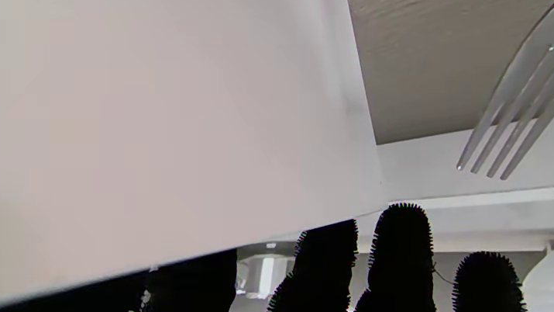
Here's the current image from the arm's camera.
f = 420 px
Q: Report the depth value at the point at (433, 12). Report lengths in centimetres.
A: 19.5 cm
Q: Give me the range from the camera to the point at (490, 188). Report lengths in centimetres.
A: 34.5 cm
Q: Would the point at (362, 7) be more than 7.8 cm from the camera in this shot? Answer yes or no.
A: Yes
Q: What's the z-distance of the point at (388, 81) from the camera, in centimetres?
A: 27.0 cm
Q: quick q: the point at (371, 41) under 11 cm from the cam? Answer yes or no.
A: No
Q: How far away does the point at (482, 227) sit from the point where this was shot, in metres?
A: 0.339 m
